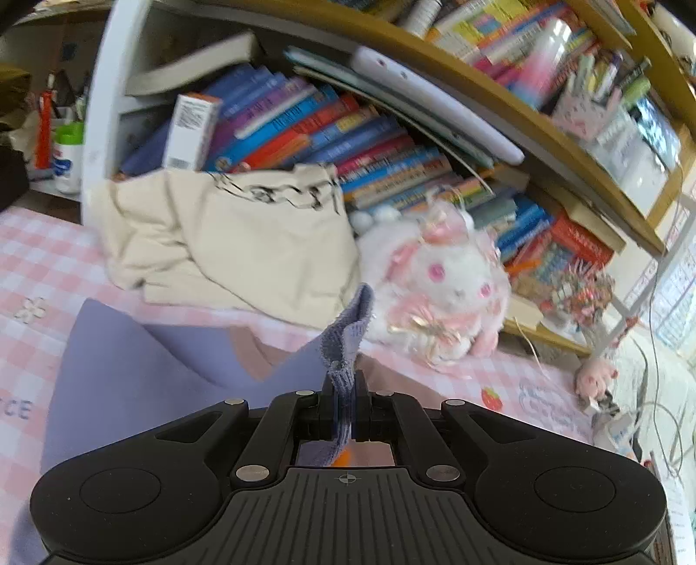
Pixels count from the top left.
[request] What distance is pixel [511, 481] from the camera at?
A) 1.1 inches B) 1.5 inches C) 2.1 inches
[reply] C
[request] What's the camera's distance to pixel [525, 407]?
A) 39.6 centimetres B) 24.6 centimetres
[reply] A
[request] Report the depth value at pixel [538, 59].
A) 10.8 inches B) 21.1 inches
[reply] A
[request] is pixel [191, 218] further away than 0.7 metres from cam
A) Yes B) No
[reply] B
